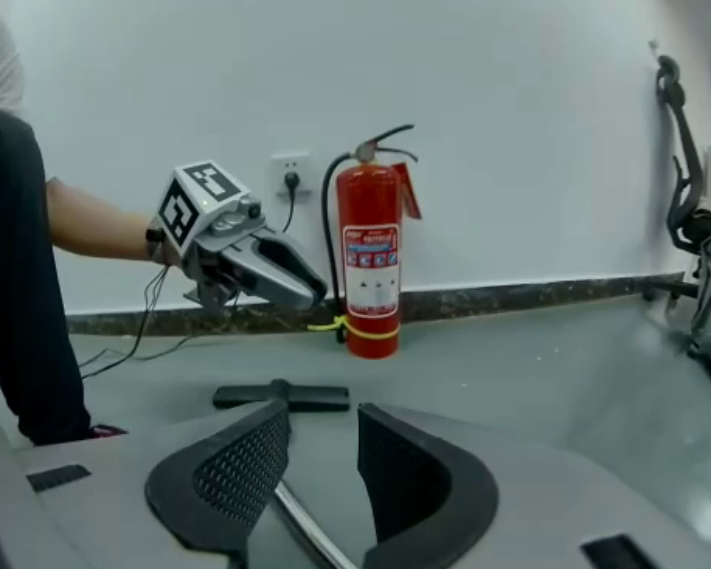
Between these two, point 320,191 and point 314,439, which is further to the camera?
point 320,191

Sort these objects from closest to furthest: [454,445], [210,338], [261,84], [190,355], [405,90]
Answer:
[454,445]
[261,84]
[405,90]
[190,355]
[210,338]

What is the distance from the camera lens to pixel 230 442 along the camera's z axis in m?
0.06

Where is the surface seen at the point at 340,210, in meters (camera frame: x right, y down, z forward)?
(-0.027, -0.149, 0.454)

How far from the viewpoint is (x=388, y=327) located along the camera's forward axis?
0.53 m

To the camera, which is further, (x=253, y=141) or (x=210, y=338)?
(x=210, y=338)

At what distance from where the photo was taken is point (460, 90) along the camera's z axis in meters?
0.48

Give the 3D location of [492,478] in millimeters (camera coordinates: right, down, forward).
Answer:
(41, 54, 51)

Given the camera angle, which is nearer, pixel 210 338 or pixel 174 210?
pixel 174 210

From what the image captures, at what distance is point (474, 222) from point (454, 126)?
0.26 m

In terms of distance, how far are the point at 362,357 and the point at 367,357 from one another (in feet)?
0.04

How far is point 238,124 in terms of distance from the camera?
1.454 ft

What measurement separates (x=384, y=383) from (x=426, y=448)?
0.44 meters

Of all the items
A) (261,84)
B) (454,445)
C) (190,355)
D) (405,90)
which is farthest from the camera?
(190,355)

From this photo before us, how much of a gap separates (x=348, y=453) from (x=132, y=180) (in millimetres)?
820

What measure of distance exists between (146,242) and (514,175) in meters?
0.83

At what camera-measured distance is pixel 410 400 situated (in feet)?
1.43

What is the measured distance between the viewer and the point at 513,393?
435mm

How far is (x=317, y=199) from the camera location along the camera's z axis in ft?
1.76

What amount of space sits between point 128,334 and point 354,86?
997 millimetres

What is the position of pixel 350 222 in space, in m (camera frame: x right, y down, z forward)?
(-0.009, -0.121, 0.448)

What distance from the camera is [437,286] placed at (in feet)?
2.19

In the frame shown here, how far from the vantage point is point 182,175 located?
169mm
